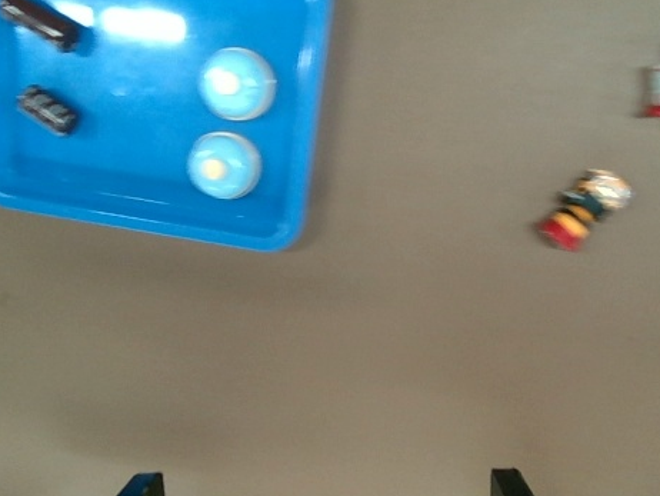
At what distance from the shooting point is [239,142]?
0.534 metres

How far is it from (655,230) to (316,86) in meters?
0.353

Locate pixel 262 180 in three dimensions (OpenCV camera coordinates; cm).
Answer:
(-6.7, -6.6, 56.1)

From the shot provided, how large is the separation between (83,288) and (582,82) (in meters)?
0.553

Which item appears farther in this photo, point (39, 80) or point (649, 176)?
point (39, 80)

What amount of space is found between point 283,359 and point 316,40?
1.075 feet

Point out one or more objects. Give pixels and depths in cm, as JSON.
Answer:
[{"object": "tray", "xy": [292, 229], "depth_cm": 54.0}, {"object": "capacitors", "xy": [42, 16], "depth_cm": 53.3}]

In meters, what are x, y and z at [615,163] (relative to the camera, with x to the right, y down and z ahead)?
(0.270, -0.080, 0.511)

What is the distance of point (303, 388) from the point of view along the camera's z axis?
2.018ft

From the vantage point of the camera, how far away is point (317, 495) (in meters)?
0.648

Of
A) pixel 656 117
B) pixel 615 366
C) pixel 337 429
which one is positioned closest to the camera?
pixel 656 117

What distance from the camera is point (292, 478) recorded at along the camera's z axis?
646 millimetres

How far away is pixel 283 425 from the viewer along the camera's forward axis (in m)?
0.630

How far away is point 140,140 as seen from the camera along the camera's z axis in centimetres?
57.1

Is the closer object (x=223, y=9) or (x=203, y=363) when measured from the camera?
(x=223, y=9)

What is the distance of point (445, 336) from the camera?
577mm

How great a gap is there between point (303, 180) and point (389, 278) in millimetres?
135

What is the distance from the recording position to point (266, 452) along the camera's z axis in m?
0.643
